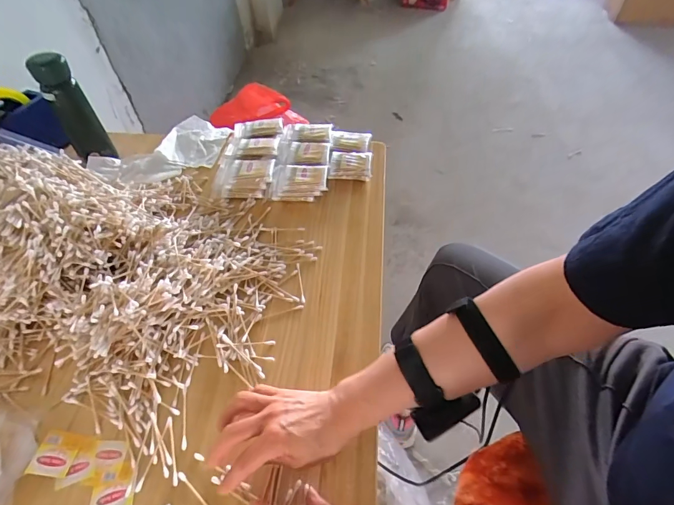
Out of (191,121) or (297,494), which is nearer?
(297,494)

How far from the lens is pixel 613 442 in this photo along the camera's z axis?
38.3 centimetres

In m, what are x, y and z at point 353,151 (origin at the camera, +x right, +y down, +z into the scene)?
(0.031, -0.186, 0.695)

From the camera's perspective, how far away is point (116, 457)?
1.376 feet

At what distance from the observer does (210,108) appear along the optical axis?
1572 mm

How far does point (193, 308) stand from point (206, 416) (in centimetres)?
14.2

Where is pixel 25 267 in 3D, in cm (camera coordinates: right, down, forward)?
(-39.3, 1.9, 47.6)

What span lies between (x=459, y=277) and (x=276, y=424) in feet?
1.202

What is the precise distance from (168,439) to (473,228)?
119.6 cm

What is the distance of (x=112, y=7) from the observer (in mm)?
1058

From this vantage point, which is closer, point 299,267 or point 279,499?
point 279,499

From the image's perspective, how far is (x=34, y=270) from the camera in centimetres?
47.8

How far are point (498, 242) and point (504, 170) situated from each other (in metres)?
0.279

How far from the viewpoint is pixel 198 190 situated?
2.273 ft

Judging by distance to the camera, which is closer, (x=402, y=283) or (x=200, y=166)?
(x=200, y=166)

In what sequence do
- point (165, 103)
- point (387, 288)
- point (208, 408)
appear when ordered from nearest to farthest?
point (208, 408) → point (387, 288) → point (165, 103)

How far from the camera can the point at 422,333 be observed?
0.380m

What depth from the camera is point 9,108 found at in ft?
2.339

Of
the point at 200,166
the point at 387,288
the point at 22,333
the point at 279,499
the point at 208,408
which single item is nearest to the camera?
the point at 279,499

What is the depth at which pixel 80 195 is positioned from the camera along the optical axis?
525mm

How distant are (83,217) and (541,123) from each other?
62.41 inches

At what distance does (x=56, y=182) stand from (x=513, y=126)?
4.885ft

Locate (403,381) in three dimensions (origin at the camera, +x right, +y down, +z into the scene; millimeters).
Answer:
(65, 128, 371)
